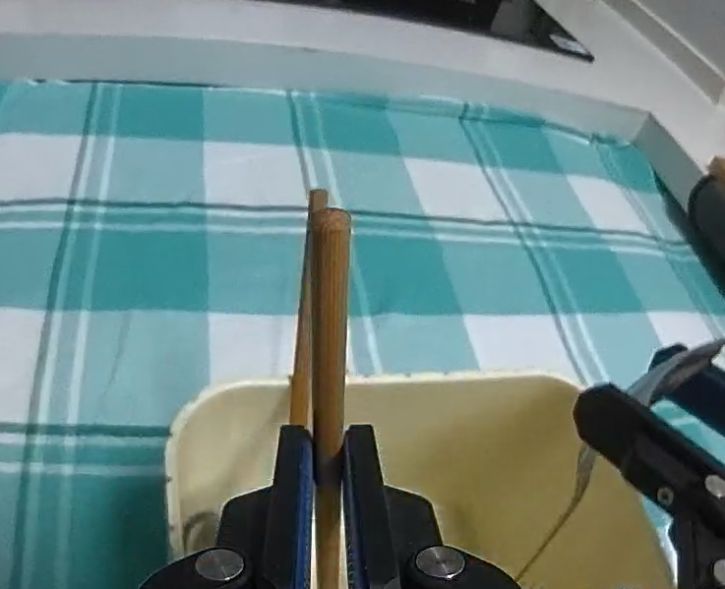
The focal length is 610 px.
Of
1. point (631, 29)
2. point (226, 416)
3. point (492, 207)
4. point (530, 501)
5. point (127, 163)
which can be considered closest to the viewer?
point (226, 416)

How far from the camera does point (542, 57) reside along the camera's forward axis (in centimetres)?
63.8

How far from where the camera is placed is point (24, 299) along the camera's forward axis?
1.043 ft

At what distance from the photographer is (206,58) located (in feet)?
1.578

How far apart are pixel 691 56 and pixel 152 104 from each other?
783 mm

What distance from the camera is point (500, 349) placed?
396 millimetres

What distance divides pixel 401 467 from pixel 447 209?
0.285 m

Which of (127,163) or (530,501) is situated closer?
(530,501)

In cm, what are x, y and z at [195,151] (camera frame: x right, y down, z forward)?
(-12.7, -11.0, 44.5)

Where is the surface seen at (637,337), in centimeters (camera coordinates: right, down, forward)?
(21.6, 3.4, 44.2)

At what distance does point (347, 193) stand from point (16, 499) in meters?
0.317

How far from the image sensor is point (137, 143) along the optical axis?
0.434m

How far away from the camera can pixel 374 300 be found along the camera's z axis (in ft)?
1.289

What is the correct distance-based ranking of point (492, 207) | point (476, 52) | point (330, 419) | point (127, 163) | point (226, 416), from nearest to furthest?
point (330, 419) < point (226, 416) < point (127, 163) < point (492, 207) < point (476, 52)

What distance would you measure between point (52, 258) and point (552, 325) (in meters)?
0.342

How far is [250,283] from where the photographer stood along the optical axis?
375mm

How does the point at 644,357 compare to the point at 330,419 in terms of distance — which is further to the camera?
the point at 644,357

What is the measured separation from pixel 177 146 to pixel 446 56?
279mm

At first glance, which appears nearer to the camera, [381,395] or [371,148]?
[381,395]

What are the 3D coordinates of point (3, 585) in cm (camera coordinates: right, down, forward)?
(-15.9, 13.2, 21.5)

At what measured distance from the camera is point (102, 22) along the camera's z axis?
45.2 centimetres

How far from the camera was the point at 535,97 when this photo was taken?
590 millimetres

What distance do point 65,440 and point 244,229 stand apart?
189mm
